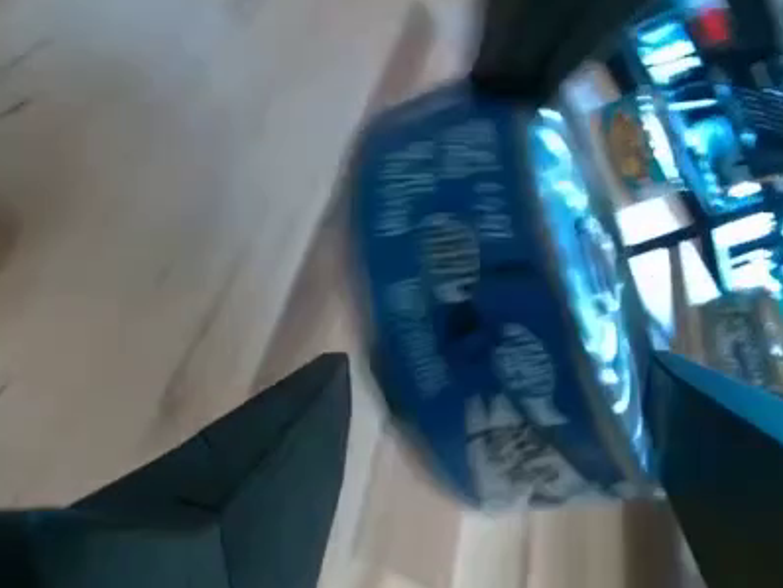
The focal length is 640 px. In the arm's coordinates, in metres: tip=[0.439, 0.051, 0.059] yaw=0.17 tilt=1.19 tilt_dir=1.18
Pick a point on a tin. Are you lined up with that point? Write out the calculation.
Tin: at (490, 315)
Where the gripper would land if lowered straight down: (248, 448)
Gap right in the picture ~ -0.021 m, ignoring height (the point only appears right of the landing spot because of the viewpoint)
Gap up in the picture ~ 0.000 m
Picture right, in the arm's axes = (cos(yaw), sin(yaw)) = (cos(0.17), sin(0.17)) = (0.986, 0.169)
Picture up, in the arm's axes = (-sin(yaw), cos(yaw)) = (-0.169, 0.986)
Move = gap right * picture right + gap up * picture up = -0.021 * (0.986, 0.169) + 0.000 * (-0.169, 0.986) = (-0.021, -0.004) m
Goal = tip + move = (0.439, 0.051) + (-0.021, -0.004) = (0.418, 0.047) m
Distance to move = sqrt((-0.021)**2 + (-0.004)**2) = 0.021 m
Lined up (within 0.02 m)? 0.021 >= 0.02, so no
